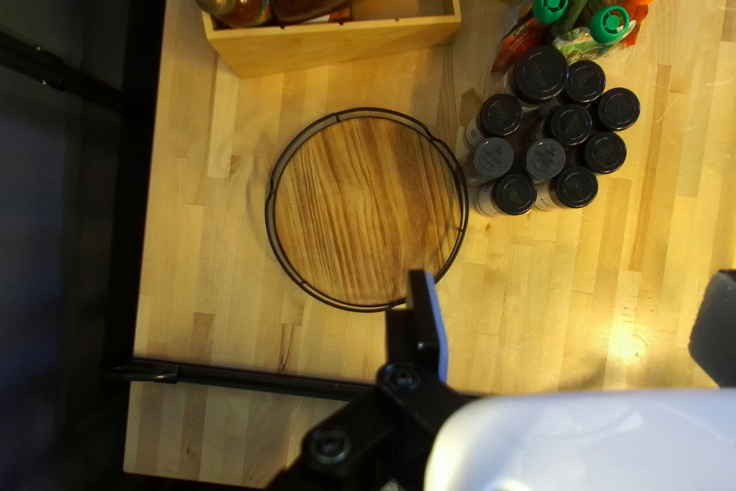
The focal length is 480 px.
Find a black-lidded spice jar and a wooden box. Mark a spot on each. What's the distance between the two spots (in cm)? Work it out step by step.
Black-lidded spice jar: at (507, 194), depth: about 49.9 cm
Wooden box: at (401, 24), depth: about 51.9 cm
Offset in the image plane: about 21.6 cm
Depth offset = 51.9 - 49.9 = 2.0 cm
Straight-line distance = sqrt(offset in the image plane^2 + depth offset^2) = sqrt(21.6^2 + 2.0^2) = 21.7 cm
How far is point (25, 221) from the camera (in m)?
0.612
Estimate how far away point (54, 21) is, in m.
0.645
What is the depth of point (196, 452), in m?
0.632
